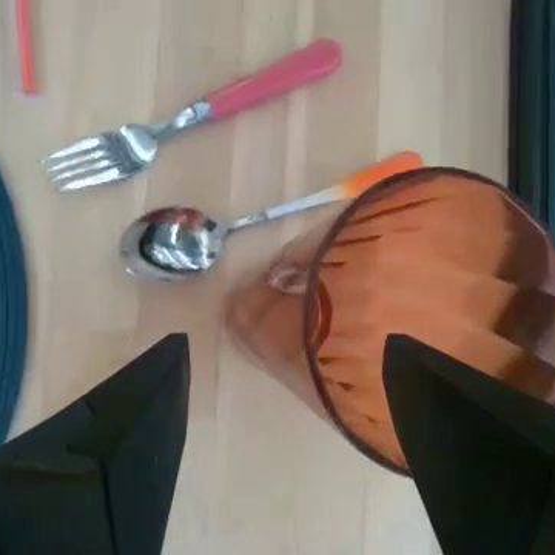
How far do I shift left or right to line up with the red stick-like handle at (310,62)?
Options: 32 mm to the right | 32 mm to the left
32 mm to the right
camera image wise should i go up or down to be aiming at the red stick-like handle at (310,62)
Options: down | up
up
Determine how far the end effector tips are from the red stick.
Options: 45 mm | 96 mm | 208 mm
208 mm
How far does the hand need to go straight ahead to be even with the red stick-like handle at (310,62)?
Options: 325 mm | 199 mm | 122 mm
199 mm
